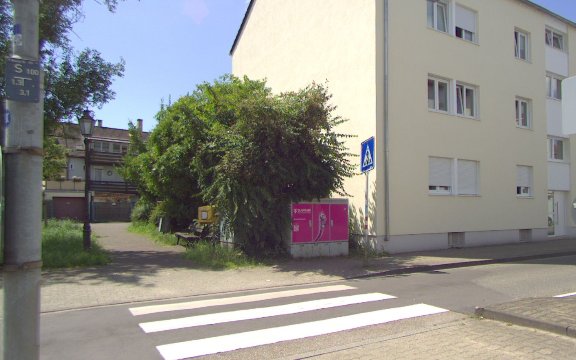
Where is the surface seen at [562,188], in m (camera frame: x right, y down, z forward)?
(12.97, 0.38, 18.82)

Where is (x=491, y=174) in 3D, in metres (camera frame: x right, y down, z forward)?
(7.92, -0.19, 15.60)

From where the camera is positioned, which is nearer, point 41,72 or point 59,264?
point 41,72

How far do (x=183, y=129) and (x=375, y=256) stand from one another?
7174 mm

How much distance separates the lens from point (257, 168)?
402 inches

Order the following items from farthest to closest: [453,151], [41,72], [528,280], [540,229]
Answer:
1. [540,229]
2. [453,151]
3. [528,280]
4. [41,72]

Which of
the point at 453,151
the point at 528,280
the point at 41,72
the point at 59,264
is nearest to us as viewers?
the point at 41,72

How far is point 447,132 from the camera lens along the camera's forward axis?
563 inches

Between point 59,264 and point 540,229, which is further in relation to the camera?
point 540,229

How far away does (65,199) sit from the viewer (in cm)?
3280

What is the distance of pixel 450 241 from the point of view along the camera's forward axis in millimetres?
14534

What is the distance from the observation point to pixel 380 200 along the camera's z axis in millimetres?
12453

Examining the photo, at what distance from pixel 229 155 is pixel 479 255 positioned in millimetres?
7508

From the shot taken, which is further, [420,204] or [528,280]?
[420,204]

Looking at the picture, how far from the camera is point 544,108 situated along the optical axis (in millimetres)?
17999

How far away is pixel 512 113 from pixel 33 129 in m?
18.0

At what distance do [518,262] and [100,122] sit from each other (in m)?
45.3

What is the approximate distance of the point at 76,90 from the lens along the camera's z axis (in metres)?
11.7

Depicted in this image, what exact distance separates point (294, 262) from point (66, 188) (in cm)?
2905

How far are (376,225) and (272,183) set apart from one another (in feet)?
12.8

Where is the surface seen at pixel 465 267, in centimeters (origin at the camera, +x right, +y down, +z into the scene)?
(432, 204, 968)

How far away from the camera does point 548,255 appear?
12.5 metres

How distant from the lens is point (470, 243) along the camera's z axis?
14514mm
